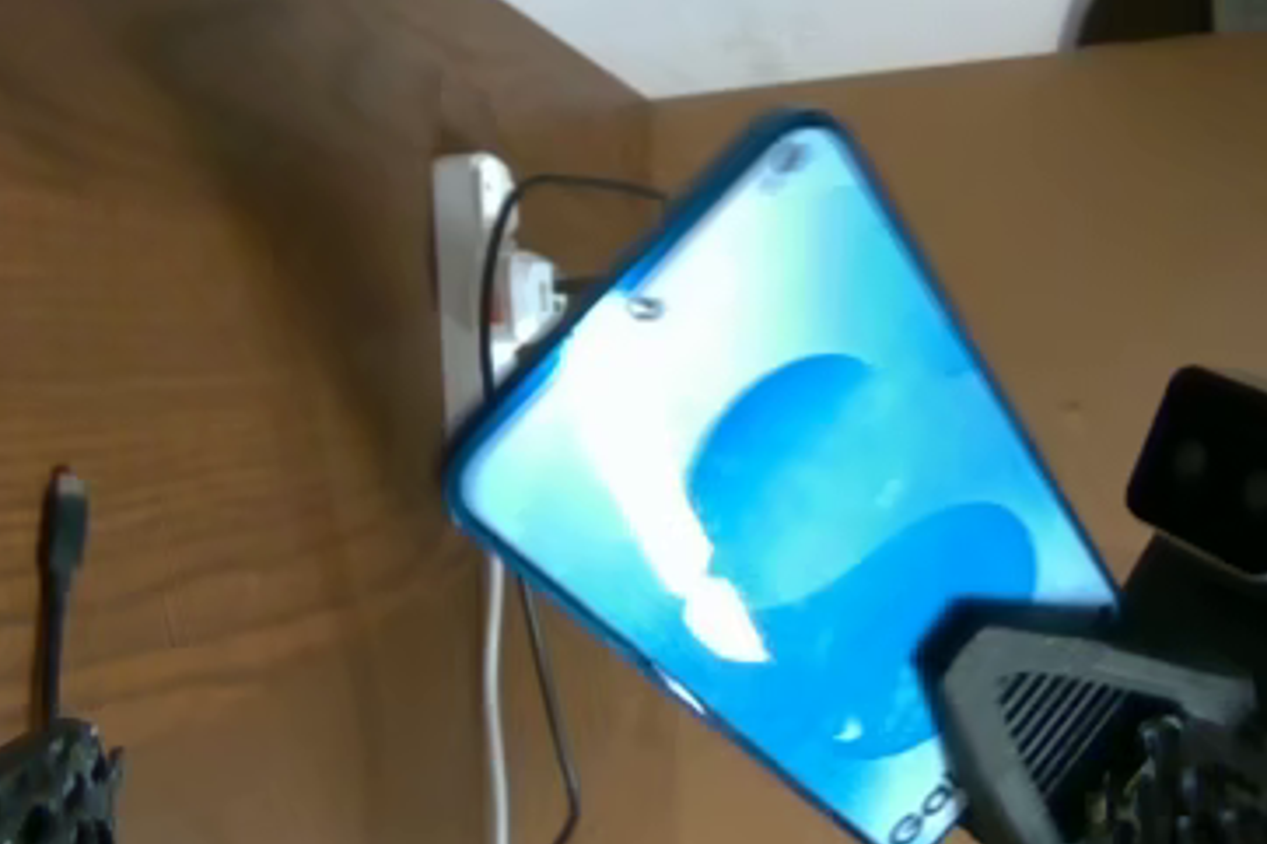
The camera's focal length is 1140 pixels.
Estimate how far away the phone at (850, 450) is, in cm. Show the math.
True size ≈ 7.2 cm
Endpoints: (662, 683), (953, 324)
Size in pixels = √((953 − 662)² + (683 − 324)²) = 462 px
Depth = focal length × true size ÷ size in pixels = 1140 × 7.2 ÷ 462 = 17.8 cm
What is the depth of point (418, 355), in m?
0.603
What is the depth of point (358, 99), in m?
0.553
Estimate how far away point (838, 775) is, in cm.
20.6
